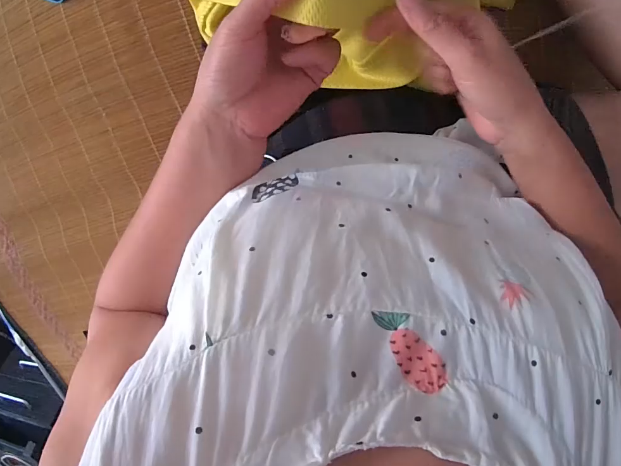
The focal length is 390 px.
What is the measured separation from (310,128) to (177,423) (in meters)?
0.24

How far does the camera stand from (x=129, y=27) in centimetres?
37.3

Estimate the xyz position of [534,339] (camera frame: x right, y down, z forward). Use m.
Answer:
(0.104, 0.048, 0.155)

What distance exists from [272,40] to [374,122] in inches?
4.46

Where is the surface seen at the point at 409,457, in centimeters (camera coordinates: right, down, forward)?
(4.0, 8.6, 13.0)

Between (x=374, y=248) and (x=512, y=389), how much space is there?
95 millimetres

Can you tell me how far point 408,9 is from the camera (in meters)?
0.18

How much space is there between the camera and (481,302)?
0.17 m

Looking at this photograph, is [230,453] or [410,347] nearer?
[230,453]

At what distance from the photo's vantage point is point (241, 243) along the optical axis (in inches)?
7.33

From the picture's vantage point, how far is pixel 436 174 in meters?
0.24

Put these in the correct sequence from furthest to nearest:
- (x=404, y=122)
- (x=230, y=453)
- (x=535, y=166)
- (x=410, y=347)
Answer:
(x=404, y=122) → (x=535, y=166) → (x=410, y=347) → (x=230, y=453)

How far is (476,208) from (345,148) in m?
0.10

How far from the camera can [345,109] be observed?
0.31 meters

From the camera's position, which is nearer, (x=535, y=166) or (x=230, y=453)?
(x=230, y=453)

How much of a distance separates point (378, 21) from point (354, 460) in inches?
9.33

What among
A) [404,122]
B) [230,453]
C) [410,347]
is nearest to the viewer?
[230,453]

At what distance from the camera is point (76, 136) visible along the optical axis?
0.43 metres

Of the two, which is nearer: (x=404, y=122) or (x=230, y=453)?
(x=230, y=453)

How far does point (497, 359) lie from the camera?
0.505 ft

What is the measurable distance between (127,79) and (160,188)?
25.4 cm

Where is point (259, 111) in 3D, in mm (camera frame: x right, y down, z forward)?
(-30, -74, 230)

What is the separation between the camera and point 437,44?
0.19 m
